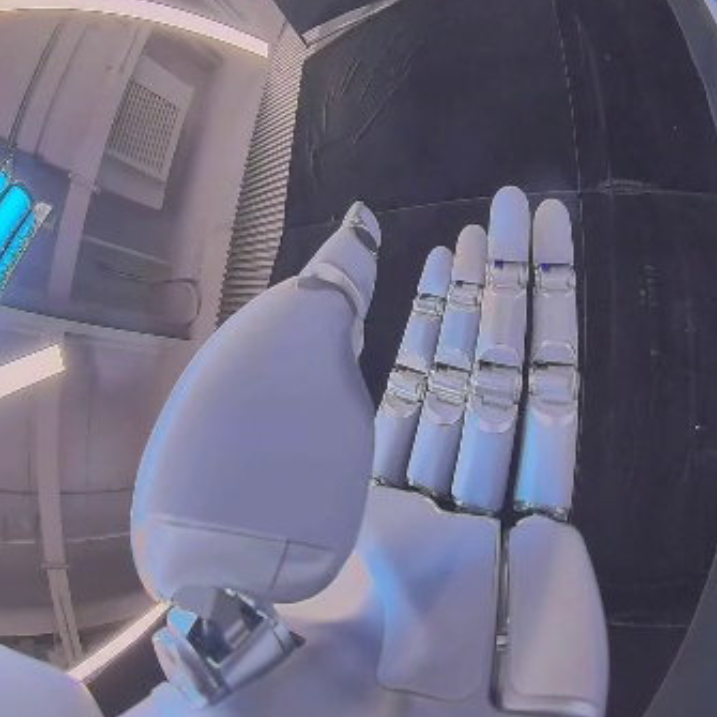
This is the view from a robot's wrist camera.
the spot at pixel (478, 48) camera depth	62.3 centimetres.
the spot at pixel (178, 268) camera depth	175.3 centimetres.
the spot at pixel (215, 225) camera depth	157.7 centimetres.
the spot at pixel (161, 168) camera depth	162.8 centimetres.
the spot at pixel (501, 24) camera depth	57.0 centimetres.
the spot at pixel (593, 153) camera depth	47.2 centimetres.
